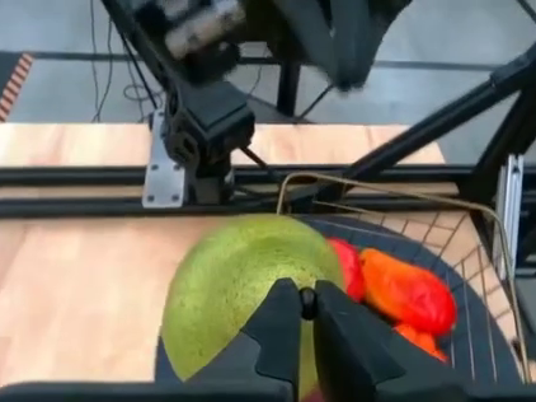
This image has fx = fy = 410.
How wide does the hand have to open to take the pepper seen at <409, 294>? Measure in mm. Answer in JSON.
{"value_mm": 59}
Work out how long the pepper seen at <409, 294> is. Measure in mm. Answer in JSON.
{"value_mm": 97}
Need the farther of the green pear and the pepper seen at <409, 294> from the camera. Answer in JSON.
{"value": "pepper"}
